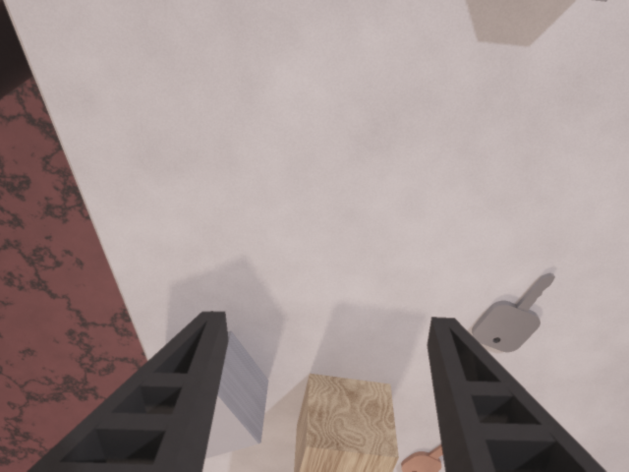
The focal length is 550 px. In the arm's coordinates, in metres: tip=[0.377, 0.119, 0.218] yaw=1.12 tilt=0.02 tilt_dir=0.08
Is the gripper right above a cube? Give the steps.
Cube: at (346, 427)
Where the gripper would land: (330, 69)
Error right in the image ≈ 0.011 m
Error up in the image ≈ -0.167 m
Image right, in the arm's axes = (cos(yaw), sin(yaw)) = (cos(1.12), sin(1.12)) = (0.436, 0.900)
Image up, in the arm's axes = (-sin(yaw), cos(yaw)) = (-0.900, 0.436)
Move = error right × image right + error up × image up = 0.011 × (0.436, 0.900) + (-0.167) × (-0.900, 0.436) = (0.155, -0.063) m
Goal = tip + move = (0.377, 0.119) + (0.155, -0.063) = (0.532, 0.056) m
Length of the move = √(0.155² + (-0.063)²) = 0.167 m
Lined up (within 0.02 m)? 0.167 ≥ 0.02, so no
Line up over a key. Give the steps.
Key: at (511, 320)
Where the gripper would land: (330, 69)
Error right in the image ≈ 0.090 m
Error up in the image ≈ -0.120 m
Image right, in the arm's axes = (cos(yaw), sin(yaw)) = (cos(1.12), sin(1.12)) = (0.436, 0.900)
Image up, in the arm's axes = (-sin(yaw), cos(yaw)) = (-0.900, 0.436)
Move = error right × image right + error up × image up = 0.090 × (0.436, 0.900) + (-0.120) × (-0.900, 0.436) = (0.147, 0.029) m
Goal = tip + move = (0.377, 0.119) + (0.147, 0.029) = (0.524, 0.148) m
Length of the move = √(0.147² + 0.029²) = 0.150 m
Lined up before moving (within 0.02 m)? 0.150 ≥ 0.02, so no
